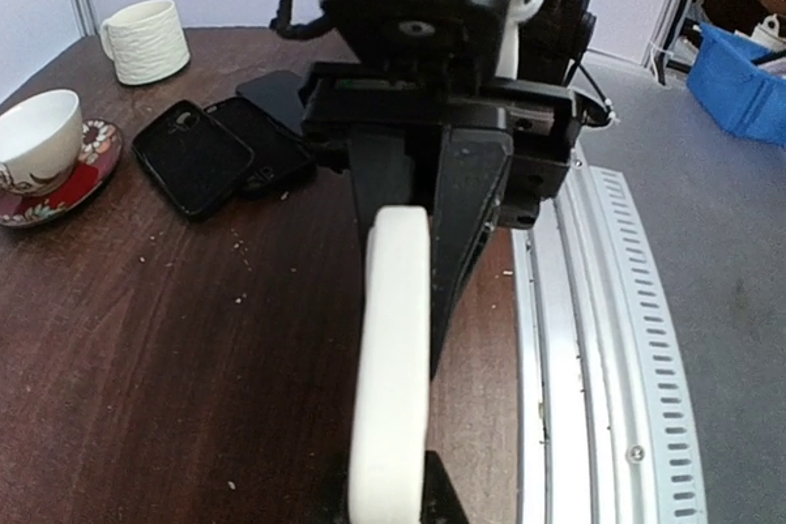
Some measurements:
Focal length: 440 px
Input: A person stands across from the camera looking straight at it. To that person, is the black phone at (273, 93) on the right or left side of the teacup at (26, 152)?
(A) left (B) right
Output: A
Input: Looking from the camera, on which side of the teacup would you fail to find the black phone, right or left?
(A) right (B) left
Output: B
